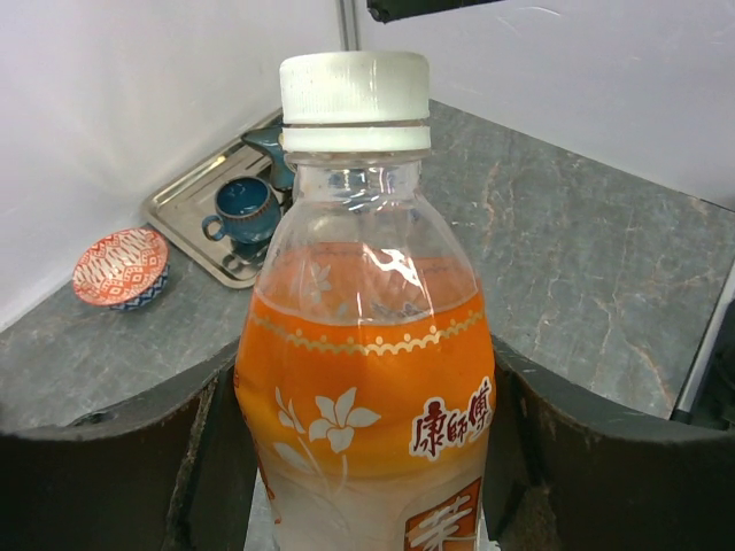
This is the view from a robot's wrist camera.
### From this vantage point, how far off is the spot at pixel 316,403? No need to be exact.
Around 8 cm.

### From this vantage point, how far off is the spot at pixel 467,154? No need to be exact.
Around 71 cm.

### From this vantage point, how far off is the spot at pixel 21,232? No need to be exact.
Around 57 cm.

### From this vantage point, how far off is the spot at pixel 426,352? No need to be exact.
Around 8 cm.

